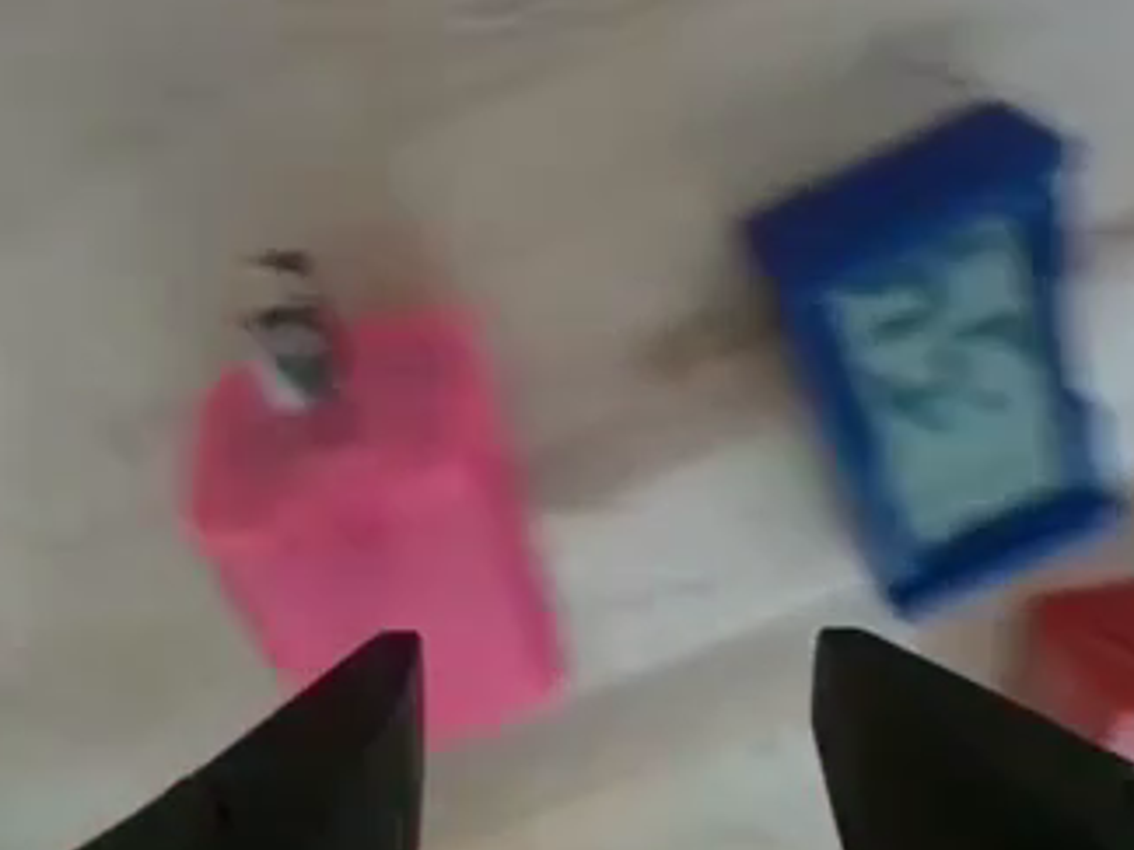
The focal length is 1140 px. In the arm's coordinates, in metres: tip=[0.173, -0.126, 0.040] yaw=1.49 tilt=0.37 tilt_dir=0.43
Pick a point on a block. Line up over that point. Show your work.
Block: at (379, 512)
Where the gripper would land: (514, 372)
Offset right in the image ≈ -0.020 m
Offset up in the image ≈ 0.002 m
Image right, in the arm's axes = (cos(yaw), sin(yaw)) = (cos(1.49), sin(1.49)) = (0.081, 0.997)
Image up, in the arm's axes = (-sin(yaw), cos(yaw)) = (-0.997, 0.081)
Move = offset right × image right + offset up × image up = -0.020 × (0.081, 0.997) + 0.002 × (-0.997, 0.081) = (-0.004, -0.020) m
New position = tip + move = (0.173, -0.126) + (-0.004, -0.020) = (0.169, -0.146) m
Distance to move = √((-0.004)² + (-0.020)²) = 0.02040 m
Already lined up (within 0.02 m)? 0.02040 ≥ 0.02, so no
